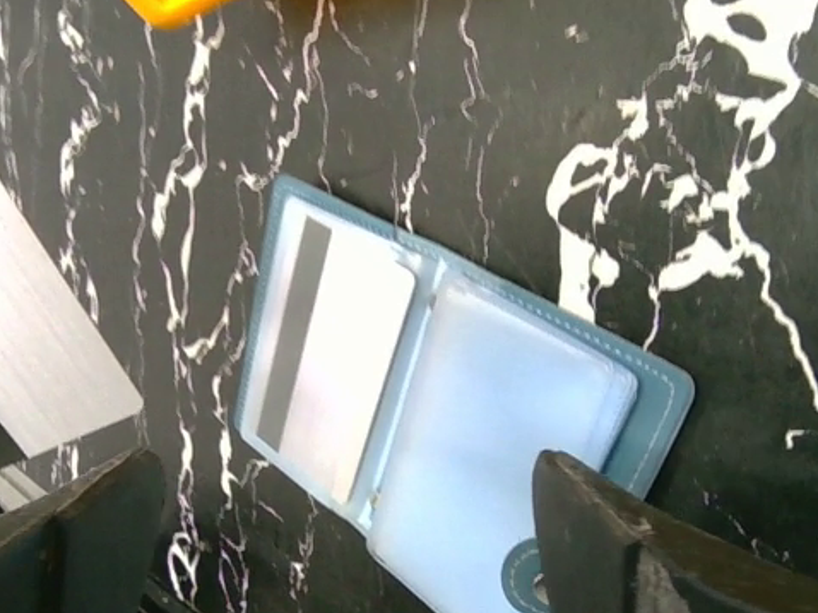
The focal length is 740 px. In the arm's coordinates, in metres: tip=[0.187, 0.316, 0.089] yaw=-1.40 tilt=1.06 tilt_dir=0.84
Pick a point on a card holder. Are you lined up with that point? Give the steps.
Card holder: pixel (426, 375)
Where the gripper would land if lowered straight down: (531, 425)
Offset right in the image ≈ -0.037 m
Offset up in the image ≈ 0.010 m
Image right, in the arm's axes = (cos(yaw), sin(yaw)) = (cos(-1.40), sin(-1.40)) = (0.170, -0.985)
Image up, in the arm's axes = (-sin(yaw), cos(yaw)) = (0.985, 0.170)
Move = offset right × image right + offset up × image up = -0.037 × (0.170, -0.985) + 0.010 × (0.985, 0.170) = (0.004, 0.038) m
Goal = tip + move = (0.187, 0.316) + (0.004, 0.038) = (0.191, 0.354) m
Length of the move = √(0.004² + 0.038²) = 0.038 m
Lined up (within 0.02 m)? 0.038 ≥ 0.02, so no
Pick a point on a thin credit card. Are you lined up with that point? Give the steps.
Thin credit card: pixel (346, 302)
Where the gripper would land if lowered straight down: (531, 425)
Offset right in the image ≈ -0.069 m
Offset up in the image ≈ 0.031 m
Image right, in the arm's axes = (cos(yaw), sin(yaw)) = (cos(-1.40), sin(-1.40)) = (0.170, -0.985)
Image up, in the arm's axes = (-sin(yaw), cos(yaw)) = (0.985, 0.170)
Move = offset right × image right + offset up × image up = -0.069 × (0.170, -0.985) + 0.031 × (0.985, 0.170) = (0.019, 0.073) m
Goal = tip + move = (0.187, 0.316) + (0.019, 0.073) = (0.206, 0.389) m
Length of the move = √(0.019² + 0.073²) = 0.075 m
Lined up (within 0.02 m)? 0.075 ≥ 0.02, so no
